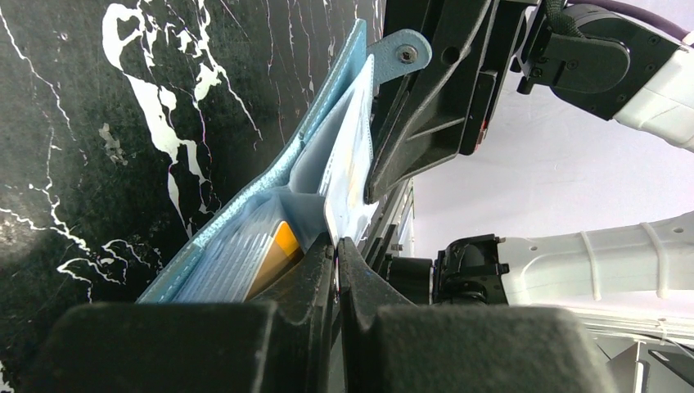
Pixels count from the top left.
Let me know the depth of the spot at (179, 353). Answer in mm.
31 mm
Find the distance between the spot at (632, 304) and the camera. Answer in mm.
660 mm
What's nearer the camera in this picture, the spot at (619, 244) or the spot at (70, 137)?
the spot at (70, 137)
